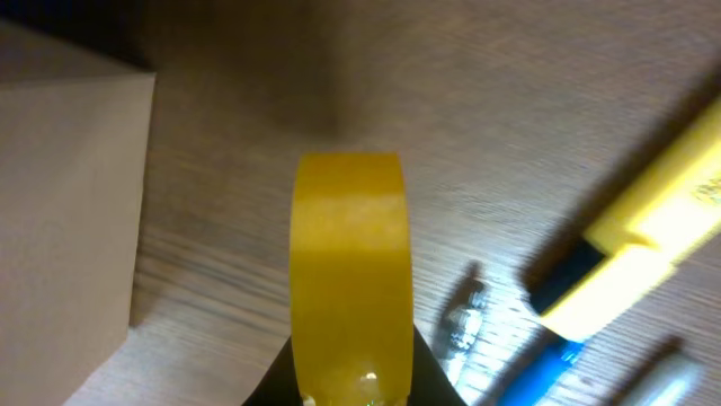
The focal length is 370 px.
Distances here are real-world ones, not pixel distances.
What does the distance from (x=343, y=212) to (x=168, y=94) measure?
10.2 cm

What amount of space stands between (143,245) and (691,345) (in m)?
0.234

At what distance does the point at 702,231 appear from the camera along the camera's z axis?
11.4 centimetres

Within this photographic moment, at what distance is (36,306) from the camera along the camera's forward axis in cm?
11.4

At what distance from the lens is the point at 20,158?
0.300 ft

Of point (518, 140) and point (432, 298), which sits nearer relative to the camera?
point (518, 140)

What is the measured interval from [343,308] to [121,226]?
4.74 inches

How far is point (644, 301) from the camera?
14.1cm

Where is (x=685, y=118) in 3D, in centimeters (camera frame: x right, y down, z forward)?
(10.4, -2.6, 11.5)

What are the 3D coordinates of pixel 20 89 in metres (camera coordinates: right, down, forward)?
(-0.079, -0.026, 0.085)

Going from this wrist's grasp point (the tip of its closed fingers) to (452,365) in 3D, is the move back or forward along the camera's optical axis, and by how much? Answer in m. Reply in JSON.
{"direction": "back", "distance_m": 0.028}

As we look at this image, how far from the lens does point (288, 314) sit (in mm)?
167

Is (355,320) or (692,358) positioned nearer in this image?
(355,320)

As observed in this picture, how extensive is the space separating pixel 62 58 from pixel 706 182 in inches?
7.85

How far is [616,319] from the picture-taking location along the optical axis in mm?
146

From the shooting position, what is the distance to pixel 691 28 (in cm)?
10.6

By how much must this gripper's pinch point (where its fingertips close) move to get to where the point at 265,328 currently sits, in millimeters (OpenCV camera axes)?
(-43, 25, 78)

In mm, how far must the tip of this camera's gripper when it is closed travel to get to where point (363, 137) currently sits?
68

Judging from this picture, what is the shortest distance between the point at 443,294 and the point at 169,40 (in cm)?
14.1

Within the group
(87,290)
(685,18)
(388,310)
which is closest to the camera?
(388,310)

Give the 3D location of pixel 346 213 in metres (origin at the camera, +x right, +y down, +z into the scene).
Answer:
(-0.002, 0.002, 0.070)

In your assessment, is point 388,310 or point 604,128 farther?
point 604,128

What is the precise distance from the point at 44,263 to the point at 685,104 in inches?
8.06

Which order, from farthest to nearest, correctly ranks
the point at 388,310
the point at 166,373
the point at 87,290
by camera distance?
the point at 166,373
the point at 87,290
the point at 388,310

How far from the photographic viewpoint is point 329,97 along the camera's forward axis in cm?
12.7

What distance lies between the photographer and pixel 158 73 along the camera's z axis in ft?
0.432

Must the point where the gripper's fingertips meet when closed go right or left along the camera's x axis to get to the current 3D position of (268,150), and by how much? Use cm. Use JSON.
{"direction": "left", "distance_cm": 3.3}
